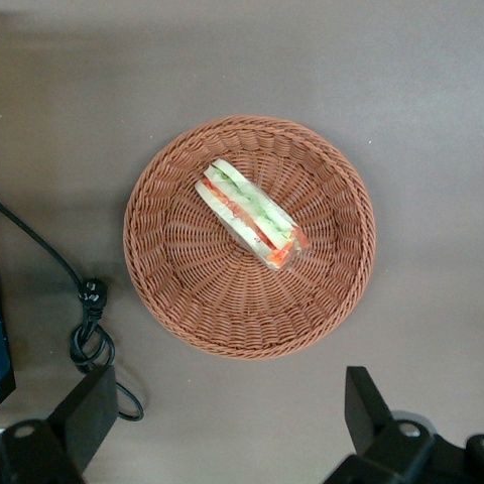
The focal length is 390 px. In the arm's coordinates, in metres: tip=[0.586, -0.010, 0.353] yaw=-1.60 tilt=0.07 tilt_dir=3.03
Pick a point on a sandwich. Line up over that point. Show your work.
Sandwich: at (250, 213)
Going straight down, the gripper lands at: (250, 246)
Offset right in the picture ≈ -0.001 m
Offset up in the picture ≈ 0.029 m
Picture right, in the arm's axes = (cos(yaw), sin(yaw)) = (cos(-1.60), sin(-1.60)) = (-0.029, -1.000)
Picture up, in the arm's axes = (-sin(yaw), cos(yaw)) = (1.000, -0.029)
Move = offset right × picture right + offset up × picture up = -0.001 × (-0.029, -1.000) + 0.029 × (1.000, -0.029) = (0.029, 0.000) m
New position = tip + move = (0.586, -0.010) + (0.029, 0.000) = (0.615, -0.010) m
Distance to move = √(0.029² + 0.000²) = 0.029 m
Lined up to begin with (within 0.02 m)? 0.029 ≥ 0.02, so no
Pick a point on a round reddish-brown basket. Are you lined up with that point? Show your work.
Round reddish-brown basket: at (154, 272)
Going straight down, the gripper lands at: (250, 246)
Offset right in the picture ≈ -0.122 m
Offset up in the picture ≈ -0.055 m
Picture right, in the arm's axes = (cos(yaw), sin(yaw)) = (cos(-1.60), sin(-1.60)) = (-0.029, -1.000)
Picture up, in the arm's axes = (-sin(yaw), cos(yaw)) = (1.000, -0.029)
Move = offset right × picture right + offset up × picture up = -0.122 × (-0.029, -1.000) + (-0.055) × (1.000, -0.029) = (-0.051, 0.124) m
New position = tip + move = (0.586, -0.010) + (-0.051, 0.124) = (0.535, 0.114) m
Distance to move = √((-0.051)² + 0.124²) = 0.134 m
Lined up (within 0.02 m)? 0.134 ≥ 0.02, so no
